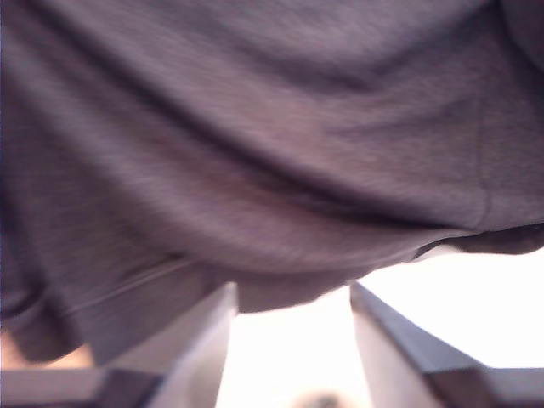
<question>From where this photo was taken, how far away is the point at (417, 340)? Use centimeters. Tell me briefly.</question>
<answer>Measured from the camera, the point at (417, 340) is 8.9 cm away.</answer>
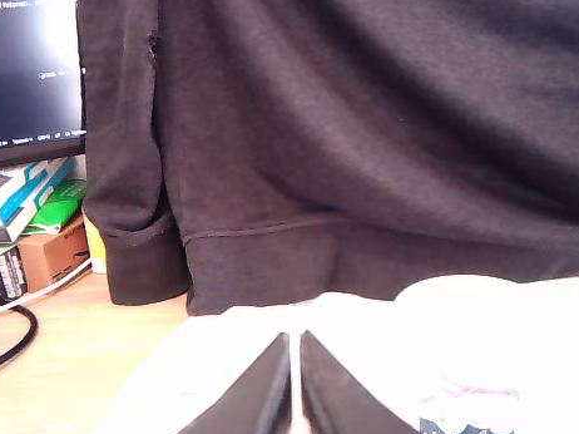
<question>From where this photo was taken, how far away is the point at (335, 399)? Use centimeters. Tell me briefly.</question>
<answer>Measured from the camera, the point at (335, 399) is 9.6 cm away.</answer>
